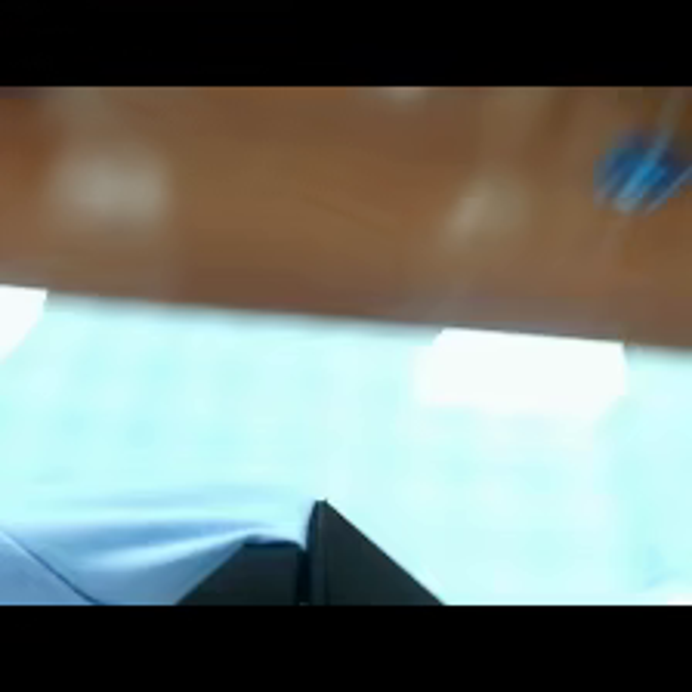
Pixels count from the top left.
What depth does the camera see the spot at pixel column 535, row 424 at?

28.3 in

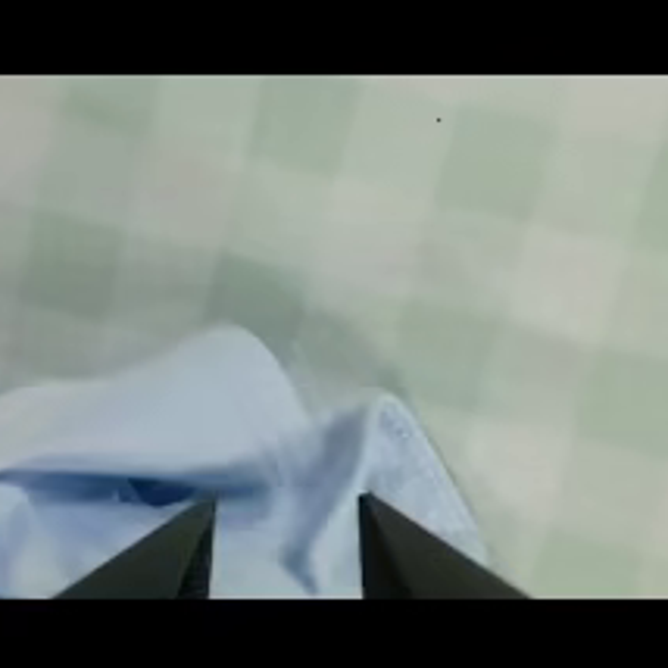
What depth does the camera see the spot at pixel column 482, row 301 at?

11.9 in

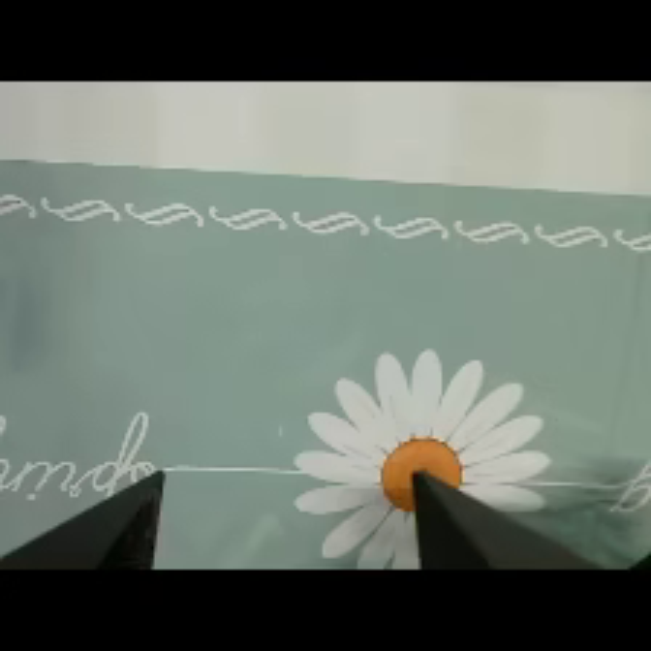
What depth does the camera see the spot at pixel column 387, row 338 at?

12.1 in

